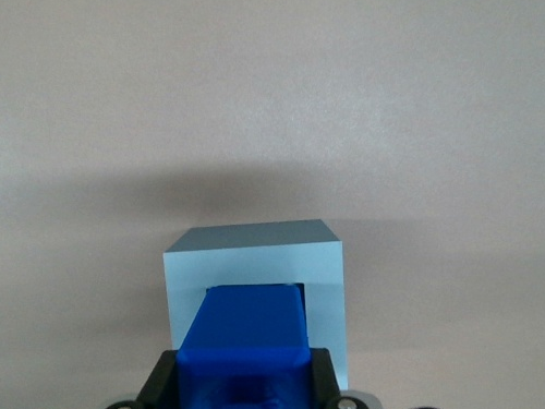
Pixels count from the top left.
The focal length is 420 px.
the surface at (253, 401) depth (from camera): 139 millimeters
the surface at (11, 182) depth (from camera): 284 millimeters
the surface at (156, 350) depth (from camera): 298 millimeters
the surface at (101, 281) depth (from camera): 292 millimeters
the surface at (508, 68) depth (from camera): 282 millimeters
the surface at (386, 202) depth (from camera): 289 millimeters
